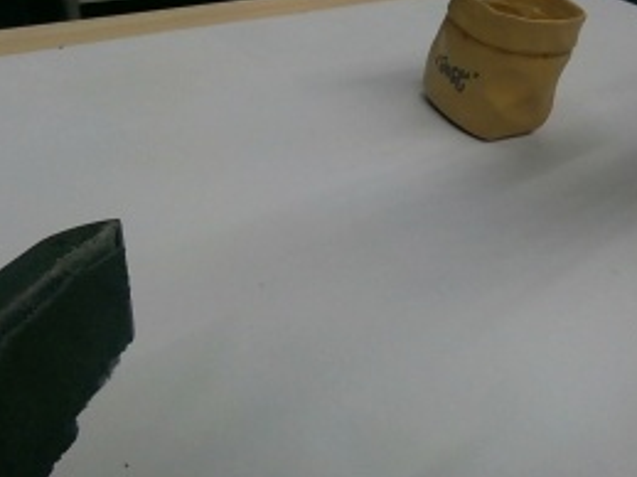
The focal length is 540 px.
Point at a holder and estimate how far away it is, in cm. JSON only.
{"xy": [500, 62], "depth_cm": 29.9}
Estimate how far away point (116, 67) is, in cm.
34.8
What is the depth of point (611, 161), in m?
0.33
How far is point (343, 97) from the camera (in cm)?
35.4
